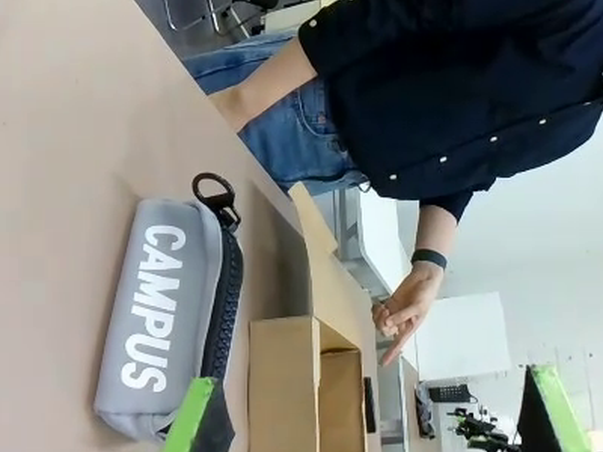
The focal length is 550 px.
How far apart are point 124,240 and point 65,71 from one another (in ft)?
0.508

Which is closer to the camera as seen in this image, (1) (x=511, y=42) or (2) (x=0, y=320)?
(2) (x=0, y=320)

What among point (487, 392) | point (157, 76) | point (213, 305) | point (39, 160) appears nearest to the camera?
point (39, 160)

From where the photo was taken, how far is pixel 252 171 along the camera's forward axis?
2.531 ft

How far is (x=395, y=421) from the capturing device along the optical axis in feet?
6.981

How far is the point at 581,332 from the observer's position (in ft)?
10.677

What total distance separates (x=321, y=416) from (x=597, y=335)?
3.077m

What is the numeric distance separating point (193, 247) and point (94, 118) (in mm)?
144

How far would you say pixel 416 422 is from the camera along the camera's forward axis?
7.705 ft

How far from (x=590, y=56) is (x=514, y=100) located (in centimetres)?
13.8

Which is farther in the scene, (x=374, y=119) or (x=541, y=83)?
(x=374, y=119)

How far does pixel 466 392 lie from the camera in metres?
2.879

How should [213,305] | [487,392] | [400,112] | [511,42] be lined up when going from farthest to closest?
[487,392] → [400,112] → [511,42] → [213,305]

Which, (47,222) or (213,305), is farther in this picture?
(213,305)

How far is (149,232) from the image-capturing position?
1.537ft

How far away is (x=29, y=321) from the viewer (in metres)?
0.345

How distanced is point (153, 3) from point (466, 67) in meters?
1.683

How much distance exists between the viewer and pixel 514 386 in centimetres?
330.6

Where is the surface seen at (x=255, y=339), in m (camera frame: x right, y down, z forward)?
(-0.058, 0.141, 0.670)

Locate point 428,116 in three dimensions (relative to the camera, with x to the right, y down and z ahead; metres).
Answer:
(0.195, -0.169, 0.815)

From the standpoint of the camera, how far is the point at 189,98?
24.31 inches

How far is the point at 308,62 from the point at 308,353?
1.413 feet

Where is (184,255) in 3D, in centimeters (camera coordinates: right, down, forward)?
(-10.3, 2.6, 47.2)
